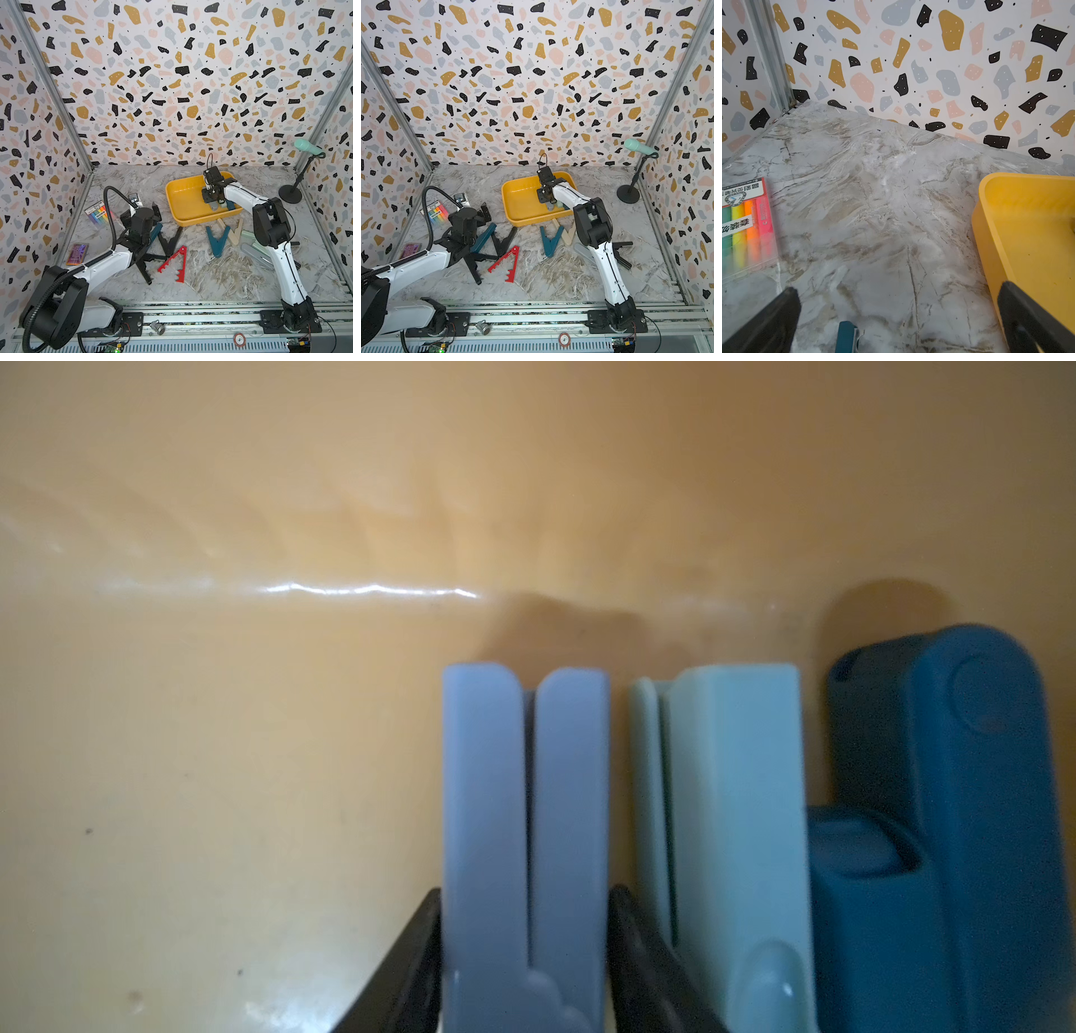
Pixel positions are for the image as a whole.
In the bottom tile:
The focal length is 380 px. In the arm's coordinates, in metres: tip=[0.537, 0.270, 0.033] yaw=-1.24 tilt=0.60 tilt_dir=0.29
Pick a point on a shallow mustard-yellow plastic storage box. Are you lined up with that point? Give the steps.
Shallow mustard-yellow plastic storage box: at (232, 740)
Spot straight below the gripper: (533, 909)
Error right in the picture ≈ -0.077 m
Error up in the picture ≈ 0.039 m
Picture right, in the arm's axes = (cos(yaw), sin(yaw)) = (cos(-1.24), sin(-1.24)) = (0.325, -0.946)
Picture up, in the arm's axes = (-sin(yaw), cos(yaw)) = (0.946, 0.325)
Move = error right · picture right + error up · picture up = -0.077 · (0.325, -0.946) + 0.039 · (0.946, 0.325) = (0.012, 0.086) m
Target = tip + move = (0.537, 0.270) + (0.012, 0.086) = (0.549, 0.356) m
Length of the move = √(0.012² + 0.086²) = 0.087 m
Lined up (within 0.02 m)? 0.087 ≥ 0.02, so no
